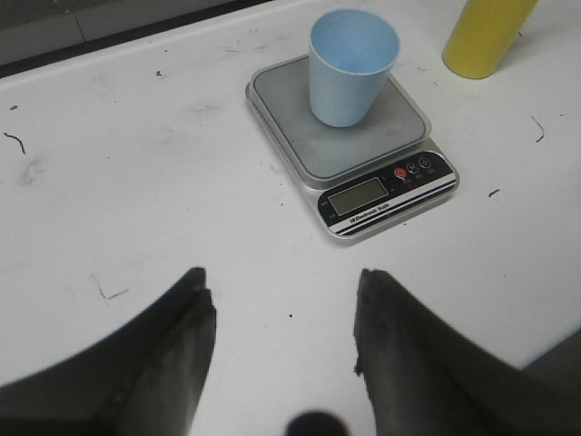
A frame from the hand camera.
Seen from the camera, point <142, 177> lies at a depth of 42cm.
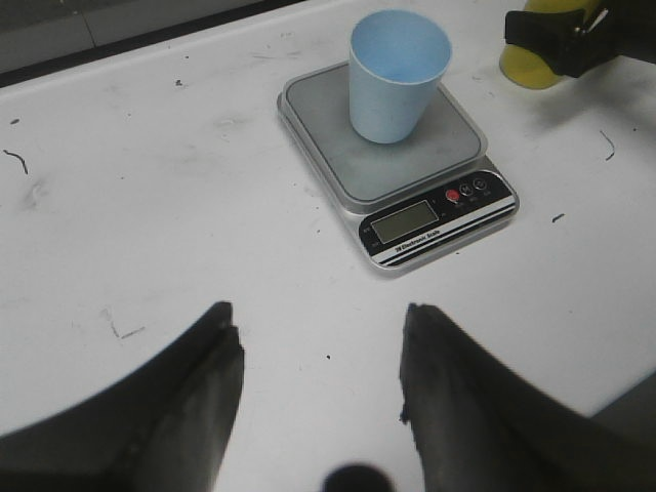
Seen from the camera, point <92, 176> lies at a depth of 43cm.
